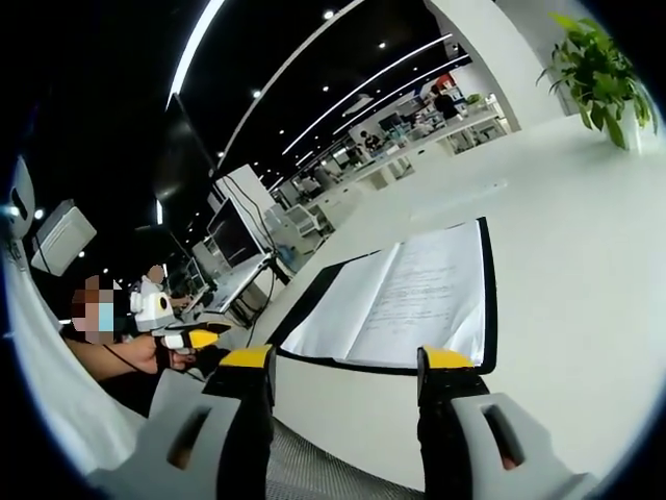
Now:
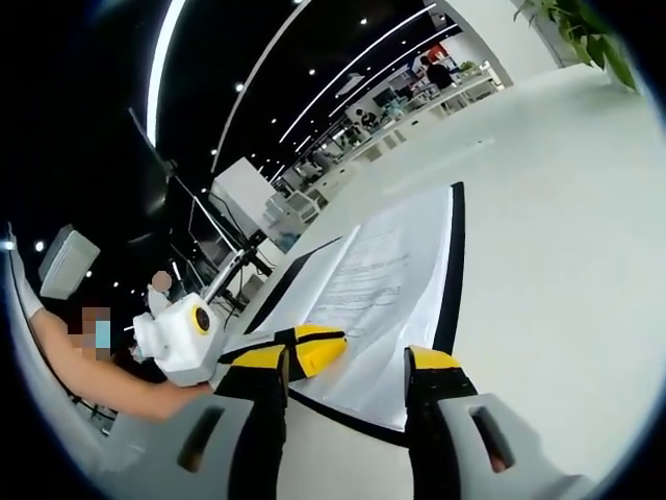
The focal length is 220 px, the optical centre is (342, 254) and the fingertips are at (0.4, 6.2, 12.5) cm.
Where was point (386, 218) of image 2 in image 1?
[427, 239]
